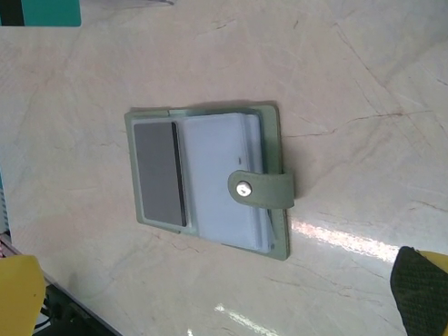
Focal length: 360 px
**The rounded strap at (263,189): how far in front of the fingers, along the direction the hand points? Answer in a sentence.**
The rounded strap at (263,189) lies ahead of the gripper tips, along the gripper axis, by 10.6 centimeters.

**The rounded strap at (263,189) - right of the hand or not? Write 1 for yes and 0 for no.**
1

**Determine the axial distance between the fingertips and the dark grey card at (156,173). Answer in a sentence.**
Along where the gripper points, the separation between its tips and the dark grey card at (156,173) is 19.1 centimeters.

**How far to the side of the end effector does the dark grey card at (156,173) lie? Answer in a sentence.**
To line the gripper up with the dark grey card at (156,173), it needs to move 5.1 centimeters to the left.

